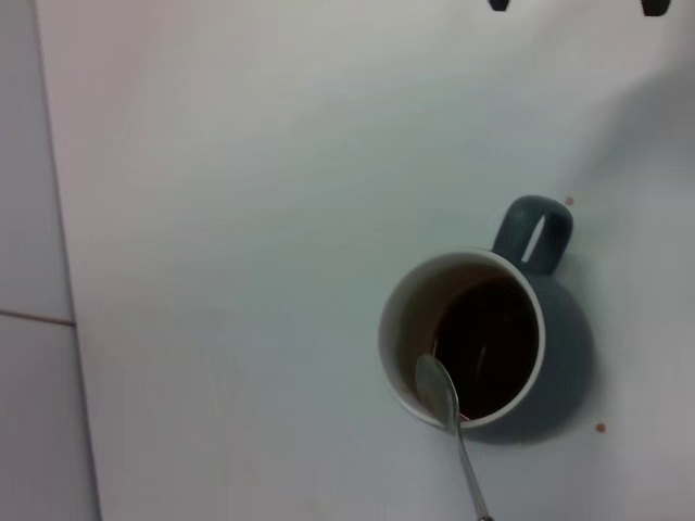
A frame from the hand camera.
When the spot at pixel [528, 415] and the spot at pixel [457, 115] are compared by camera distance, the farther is the spot at pixel [457, 115].
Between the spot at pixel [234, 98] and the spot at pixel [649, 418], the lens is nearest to the spot at pixel [649, 418].
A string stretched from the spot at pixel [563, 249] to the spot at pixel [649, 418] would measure 9 cm.
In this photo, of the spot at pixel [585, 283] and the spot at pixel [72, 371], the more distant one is the spot at pixel [72, 371].
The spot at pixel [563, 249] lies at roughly 35 cm from the camera.
